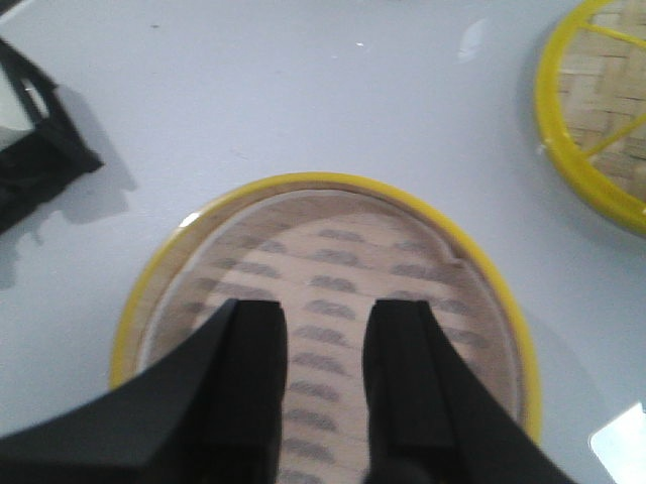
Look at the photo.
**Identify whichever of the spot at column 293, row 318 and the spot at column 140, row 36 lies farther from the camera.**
The spot at column 140, row 36

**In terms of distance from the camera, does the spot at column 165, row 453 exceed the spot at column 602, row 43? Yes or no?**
No

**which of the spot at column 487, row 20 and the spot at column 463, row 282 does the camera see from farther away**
The spot at column 487, row 20

